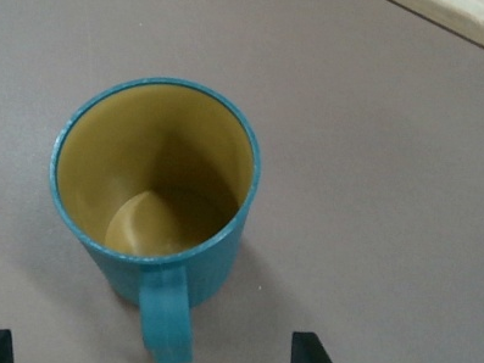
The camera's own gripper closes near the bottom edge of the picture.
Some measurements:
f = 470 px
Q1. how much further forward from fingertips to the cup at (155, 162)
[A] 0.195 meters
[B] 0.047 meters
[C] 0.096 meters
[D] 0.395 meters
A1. [C]

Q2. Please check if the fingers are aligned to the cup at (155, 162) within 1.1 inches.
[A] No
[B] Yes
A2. [A]

